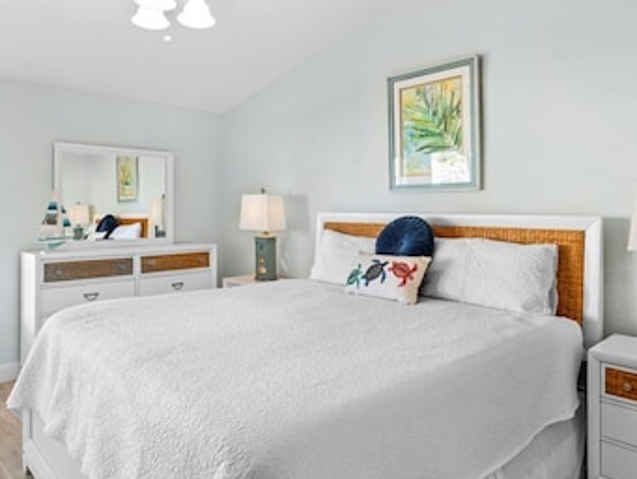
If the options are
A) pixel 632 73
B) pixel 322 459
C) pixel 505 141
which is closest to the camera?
pixel 322 459

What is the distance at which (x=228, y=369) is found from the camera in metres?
1.60

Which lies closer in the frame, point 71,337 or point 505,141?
point 71,337

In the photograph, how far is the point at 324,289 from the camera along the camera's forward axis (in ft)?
10.1

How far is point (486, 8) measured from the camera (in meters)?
2.97

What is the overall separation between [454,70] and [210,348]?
2.30m

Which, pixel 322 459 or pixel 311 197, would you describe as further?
pixel 311 197

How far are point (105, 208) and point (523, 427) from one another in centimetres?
349

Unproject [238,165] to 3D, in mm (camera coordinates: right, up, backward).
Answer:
(-781, 726, -4835)

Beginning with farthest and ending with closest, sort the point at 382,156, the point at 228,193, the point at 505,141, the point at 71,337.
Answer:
the point at 228,193, the point at 382,156, the point at 505,141, the point at 71,337

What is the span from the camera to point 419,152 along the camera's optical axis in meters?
3.35

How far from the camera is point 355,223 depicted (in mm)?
3648

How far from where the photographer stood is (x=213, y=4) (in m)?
3.16

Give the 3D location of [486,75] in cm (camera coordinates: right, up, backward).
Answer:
(100, 99, -300)

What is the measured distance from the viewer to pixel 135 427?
4.83ft

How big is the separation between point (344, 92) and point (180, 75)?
1360 millimetres

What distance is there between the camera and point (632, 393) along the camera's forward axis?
7.03ft

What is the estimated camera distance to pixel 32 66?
3480 mm

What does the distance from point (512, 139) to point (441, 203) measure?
0.59m

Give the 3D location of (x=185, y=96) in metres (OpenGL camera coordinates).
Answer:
(-1.19, 1.29, -4.41)

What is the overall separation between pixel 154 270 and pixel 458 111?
2.66 meters

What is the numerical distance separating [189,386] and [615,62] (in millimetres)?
2483

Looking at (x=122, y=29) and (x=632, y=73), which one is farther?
(x=122, y=29)
